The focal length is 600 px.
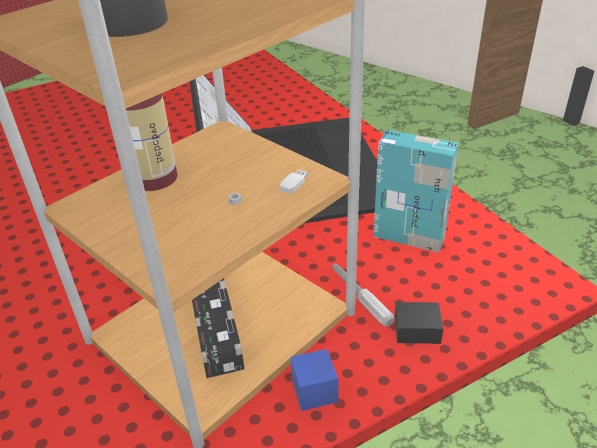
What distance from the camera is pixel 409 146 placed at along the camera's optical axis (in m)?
0.81

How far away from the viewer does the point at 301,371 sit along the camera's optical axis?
0.68 meters

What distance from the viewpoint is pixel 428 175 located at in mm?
820

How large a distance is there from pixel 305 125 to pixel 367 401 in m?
0.64

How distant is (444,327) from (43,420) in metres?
0.50

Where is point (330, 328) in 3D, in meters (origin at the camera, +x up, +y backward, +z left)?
(-0.136, -0.779, -0.041)

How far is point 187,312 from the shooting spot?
0.80m

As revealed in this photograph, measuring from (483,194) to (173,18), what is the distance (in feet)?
7.40

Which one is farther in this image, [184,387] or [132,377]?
[132,377]

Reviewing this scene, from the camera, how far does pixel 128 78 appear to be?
0.42m

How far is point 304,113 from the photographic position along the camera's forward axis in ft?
4.10

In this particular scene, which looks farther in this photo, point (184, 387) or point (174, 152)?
point (174, 152)

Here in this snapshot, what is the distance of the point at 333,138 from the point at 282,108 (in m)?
0.19

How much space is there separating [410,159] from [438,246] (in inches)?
5.85

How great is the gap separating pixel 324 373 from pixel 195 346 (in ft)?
0.58

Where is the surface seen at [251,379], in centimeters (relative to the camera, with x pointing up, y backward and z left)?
(-18.3, -70.8, 5.5)

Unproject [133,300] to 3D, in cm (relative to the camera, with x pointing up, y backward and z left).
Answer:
(-10.6, -83.5, 22.9)

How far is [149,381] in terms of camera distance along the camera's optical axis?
0.71 metres

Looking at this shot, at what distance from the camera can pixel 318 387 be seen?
0.67m

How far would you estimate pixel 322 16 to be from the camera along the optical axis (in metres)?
0.52

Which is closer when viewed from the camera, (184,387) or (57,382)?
(184,387)
